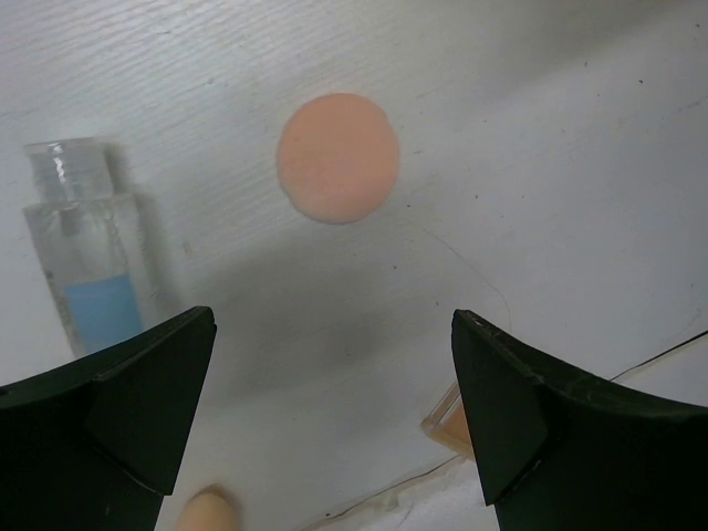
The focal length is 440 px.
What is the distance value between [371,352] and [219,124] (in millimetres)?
145

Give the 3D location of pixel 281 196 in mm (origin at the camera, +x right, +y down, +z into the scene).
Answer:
(-31, -36, 213)

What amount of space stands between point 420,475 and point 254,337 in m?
0.150

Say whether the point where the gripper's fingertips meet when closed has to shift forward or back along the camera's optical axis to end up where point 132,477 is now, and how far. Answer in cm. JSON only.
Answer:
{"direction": "back", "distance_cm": 5.3}

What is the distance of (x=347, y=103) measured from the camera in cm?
19.9

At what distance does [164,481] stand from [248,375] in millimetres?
128

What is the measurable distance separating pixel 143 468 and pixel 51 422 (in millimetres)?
38

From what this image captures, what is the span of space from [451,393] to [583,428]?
209mm

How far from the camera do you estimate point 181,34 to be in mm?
185

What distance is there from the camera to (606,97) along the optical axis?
0.230 metres

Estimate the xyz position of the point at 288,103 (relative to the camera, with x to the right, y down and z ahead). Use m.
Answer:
(-0.027, -0.077, 0.201)

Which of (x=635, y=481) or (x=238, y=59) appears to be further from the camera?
(x=238, y=59)

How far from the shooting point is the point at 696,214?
0.263 metres

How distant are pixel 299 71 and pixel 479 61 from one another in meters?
0.089

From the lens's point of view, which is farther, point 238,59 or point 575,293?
point 575,293

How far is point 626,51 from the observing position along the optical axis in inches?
8.82

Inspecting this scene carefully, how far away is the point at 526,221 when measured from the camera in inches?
9.57

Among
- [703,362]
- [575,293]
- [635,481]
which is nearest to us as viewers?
[635,481]

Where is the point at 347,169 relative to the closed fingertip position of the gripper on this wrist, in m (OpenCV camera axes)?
(0.006, -0.065, 0.059)

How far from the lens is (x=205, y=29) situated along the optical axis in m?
0.186

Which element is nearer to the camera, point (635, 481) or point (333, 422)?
point (635, 481)

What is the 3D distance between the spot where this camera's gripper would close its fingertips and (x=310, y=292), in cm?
8.4

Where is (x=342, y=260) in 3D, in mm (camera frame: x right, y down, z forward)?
(-2, -5, 230)

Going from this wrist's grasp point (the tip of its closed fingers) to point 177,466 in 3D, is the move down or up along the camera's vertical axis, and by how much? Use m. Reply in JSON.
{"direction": "down", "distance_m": 0.039}

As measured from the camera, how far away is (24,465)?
65mm

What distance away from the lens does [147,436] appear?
10.4 cm

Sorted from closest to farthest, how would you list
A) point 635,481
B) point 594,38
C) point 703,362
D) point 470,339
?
point 635,481 < point 470,339 < point 594,38 < point 703,362
